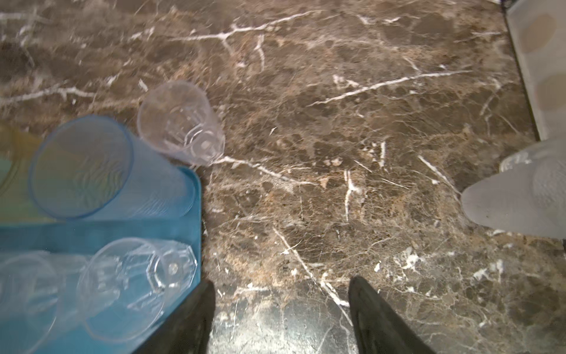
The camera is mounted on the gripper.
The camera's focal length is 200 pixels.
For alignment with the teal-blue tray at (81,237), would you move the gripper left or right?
I'd say left.

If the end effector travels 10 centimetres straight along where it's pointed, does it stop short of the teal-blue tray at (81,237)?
Yes

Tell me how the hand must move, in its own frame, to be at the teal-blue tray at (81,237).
It's 28.6 centimetres to the left, 11.4 centimetres down and 15.7 centimetres forward.

